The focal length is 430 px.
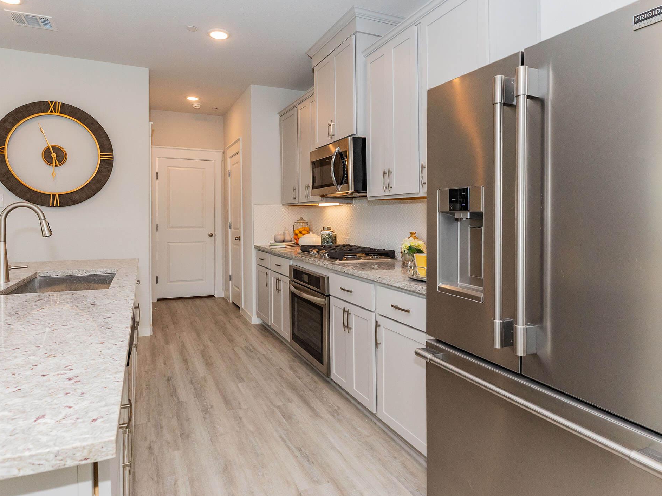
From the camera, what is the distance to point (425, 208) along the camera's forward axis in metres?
2.71

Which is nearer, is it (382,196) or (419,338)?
(419,338)

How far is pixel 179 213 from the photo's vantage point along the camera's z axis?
5.75 metres

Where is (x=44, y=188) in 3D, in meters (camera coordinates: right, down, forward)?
(-2.52, -0.52, 3.57)

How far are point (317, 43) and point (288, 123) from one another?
3.42 feet

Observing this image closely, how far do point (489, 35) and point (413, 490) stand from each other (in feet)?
6.79

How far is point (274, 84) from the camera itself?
4.49 m

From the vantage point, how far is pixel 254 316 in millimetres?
4584

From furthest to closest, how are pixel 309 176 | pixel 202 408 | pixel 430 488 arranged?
pixel 309 176 > pixel 202 408 > pixel 430 488

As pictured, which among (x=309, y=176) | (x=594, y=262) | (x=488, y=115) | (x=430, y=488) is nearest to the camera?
(x=594, y=262)

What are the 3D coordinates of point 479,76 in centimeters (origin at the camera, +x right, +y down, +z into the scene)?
(47, -55, 138)

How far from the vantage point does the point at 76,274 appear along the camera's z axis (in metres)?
2.33

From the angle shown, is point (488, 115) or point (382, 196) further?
point (382, 196)

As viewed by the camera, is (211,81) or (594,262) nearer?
(594,262)

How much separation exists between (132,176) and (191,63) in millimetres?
1170

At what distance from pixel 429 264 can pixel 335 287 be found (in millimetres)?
1184

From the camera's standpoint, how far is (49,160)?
140 inches

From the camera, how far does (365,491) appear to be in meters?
1.85

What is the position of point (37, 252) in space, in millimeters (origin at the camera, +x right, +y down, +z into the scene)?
(-2566, 39, 3562)

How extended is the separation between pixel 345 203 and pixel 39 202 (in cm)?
268

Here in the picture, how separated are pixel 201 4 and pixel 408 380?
265 centimetres

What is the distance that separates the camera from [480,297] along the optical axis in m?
1.41

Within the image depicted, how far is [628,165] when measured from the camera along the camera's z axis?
3.34 ft
